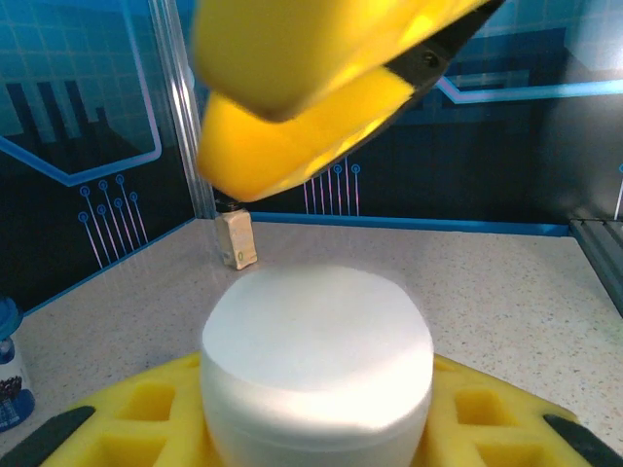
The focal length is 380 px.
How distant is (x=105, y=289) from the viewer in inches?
22.15

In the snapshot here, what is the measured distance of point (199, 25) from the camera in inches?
1.79

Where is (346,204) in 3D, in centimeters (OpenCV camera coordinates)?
(7.0, -5.7, 77.0)

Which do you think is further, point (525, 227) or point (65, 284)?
point (525, 227)

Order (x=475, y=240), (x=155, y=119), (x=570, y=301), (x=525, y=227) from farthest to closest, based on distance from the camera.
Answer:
1. (x=155, y=119)
2. (x=525, y=227)
3. (x=475, y=240)
4. (x=570, y=301)

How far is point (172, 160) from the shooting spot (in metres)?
0.806

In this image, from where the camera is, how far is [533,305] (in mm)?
423

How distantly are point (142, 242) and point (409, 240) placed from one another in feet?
1.666

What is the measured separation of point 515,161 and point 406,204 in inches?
7.74

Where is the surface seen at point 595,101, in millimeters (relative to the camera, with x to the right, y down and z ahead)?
(422, -195, 557)

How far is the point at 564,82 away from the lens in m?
0.562

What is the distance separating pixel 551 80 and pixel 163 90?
27.47 inches

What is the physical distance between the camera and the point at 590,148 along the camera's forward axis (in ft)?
1.903

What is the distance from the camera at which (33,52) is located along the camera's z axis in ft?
1.778

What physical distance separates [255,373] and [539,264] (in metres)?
0.553

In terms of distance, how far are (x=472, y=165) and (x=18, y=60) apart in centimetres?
71.2

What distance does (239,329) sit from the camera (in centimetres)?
6.3

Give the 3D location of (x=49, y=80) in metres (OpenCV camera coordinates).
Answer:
(-0.393, -0.229, 0.562)

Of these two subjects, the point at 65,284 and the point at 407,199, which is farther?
the point at 407,199

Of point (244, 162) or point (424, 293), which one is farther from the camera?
point (424, 293)

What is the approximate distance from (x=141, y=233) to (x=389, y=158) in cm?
50.0

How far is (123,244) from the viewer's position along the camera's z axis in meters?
0.700

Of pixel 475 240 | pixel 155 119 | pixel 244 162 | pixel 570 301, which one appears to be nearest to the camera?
pixel 244 162
